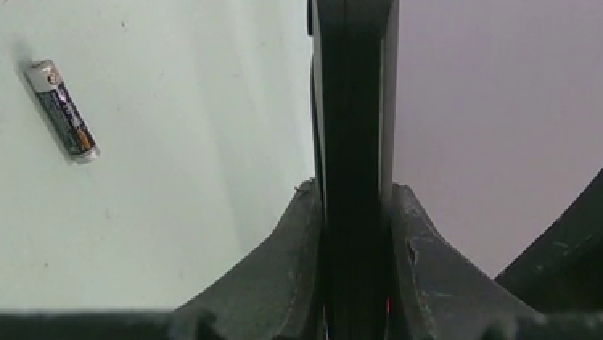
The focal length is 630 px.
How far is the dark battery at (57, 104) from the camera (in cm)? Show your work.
True span ≈ 4.2 cm
Edges: (37, 64), (88, 162)
Apparent span = √((88 - 37)² + (162 - 64)²) = 110 px
Distance from the camera = focal length × true span / apparent span = 630 × 4.2 / 110 = 24.1 cm
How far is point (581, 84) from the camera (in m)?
0.697
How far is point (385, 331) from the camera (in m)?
0.118
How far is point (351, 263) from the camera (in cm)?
10.6
